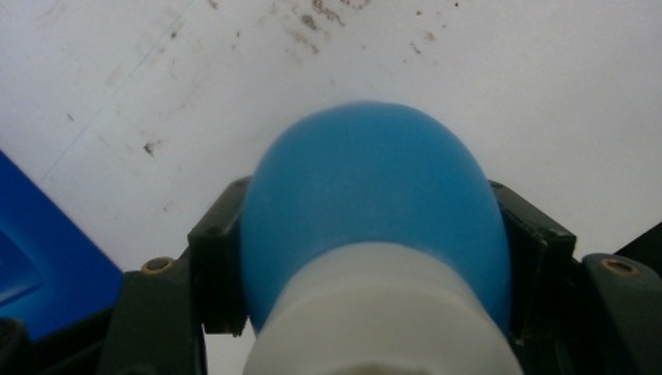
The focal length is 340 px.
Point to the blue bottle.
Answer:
(375, 194)

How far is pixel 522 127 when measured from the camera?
205 millimetres

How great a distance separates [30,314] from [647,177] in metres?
0.369

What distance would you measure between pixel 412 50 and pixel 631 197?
0.164 meters

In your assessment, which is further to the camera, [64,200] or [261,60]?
[64,200]

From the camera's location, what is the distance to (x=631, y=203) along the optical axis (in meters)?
0.210

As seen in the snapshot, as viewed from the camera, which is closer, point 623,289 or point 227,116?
point 623,289

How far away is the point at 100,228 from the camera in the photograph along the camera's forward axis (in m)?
0.245

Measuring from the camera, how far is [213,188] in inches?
9.07

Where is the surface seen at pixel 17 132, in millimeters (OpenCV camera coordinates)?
(-217, -39, 233)

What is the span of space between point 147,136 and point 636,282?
249mm

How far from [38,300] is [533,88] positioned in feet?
1.032

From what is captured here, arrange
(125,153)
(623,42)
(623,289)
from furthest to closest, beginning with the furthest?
(125,153)
(623,42)
(623,289)

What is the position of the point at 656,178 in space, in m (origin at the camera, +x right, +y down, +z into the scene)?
(0.199, -0.005, 0.206)

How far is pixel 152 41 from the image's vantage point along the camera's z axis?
212mm

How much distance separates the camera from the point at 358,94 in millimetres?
209

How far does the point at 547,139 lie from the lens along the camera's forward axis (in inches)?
8.09

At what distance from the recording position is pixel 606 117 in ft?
0.656
